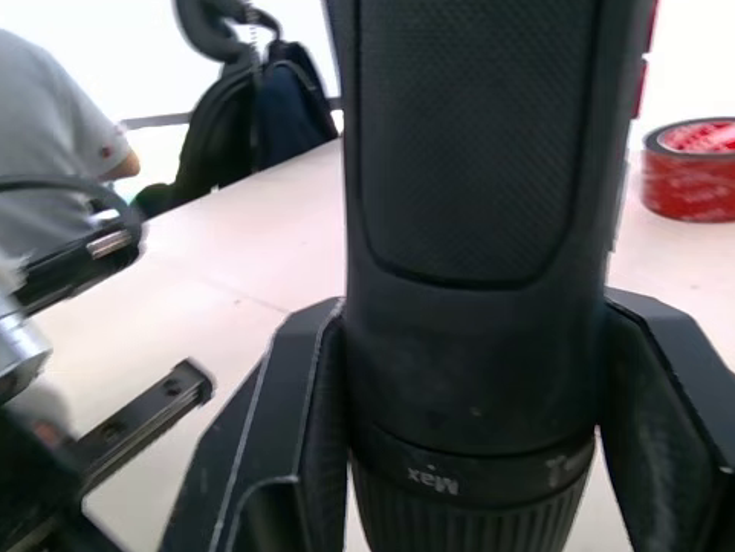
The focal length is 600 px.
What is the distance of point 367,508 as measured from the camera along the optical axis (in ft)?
0.303

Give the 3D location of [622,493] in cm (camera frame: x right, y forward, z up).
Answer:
(3.3, 7.5, -2.8)

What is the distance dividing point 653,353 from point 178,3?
0.836 m

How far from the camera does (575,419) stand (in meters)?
0.078

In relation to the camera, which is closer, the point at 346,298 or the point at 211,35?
the point at 346,298

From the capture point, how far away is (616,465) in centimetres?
7.8

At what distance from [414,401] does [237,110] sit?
78.3cm

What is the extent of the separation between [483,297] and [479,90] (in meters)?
0.023

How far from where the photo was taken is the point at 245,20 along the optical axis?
0.825 metres

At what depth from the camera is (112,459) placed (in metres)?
0.147

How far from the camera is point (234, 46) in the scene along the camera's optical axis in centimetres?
80.5

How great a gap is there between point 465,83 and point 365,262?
2.4cm

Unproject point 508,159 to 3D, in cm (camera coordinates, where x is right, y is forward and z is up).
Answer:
(1.5, 6.3, 1.2)

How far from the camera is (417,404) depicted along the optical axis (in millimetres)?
75

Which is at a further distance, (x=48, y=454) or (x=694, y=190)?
(x=694, y=190)

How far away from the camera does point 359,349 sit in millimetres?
79

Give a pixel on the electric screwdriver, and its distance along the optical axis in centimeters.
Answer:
[479, 234], 6.6 centimeters

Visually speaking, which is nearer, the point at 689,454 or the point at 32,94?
the point at 689,454
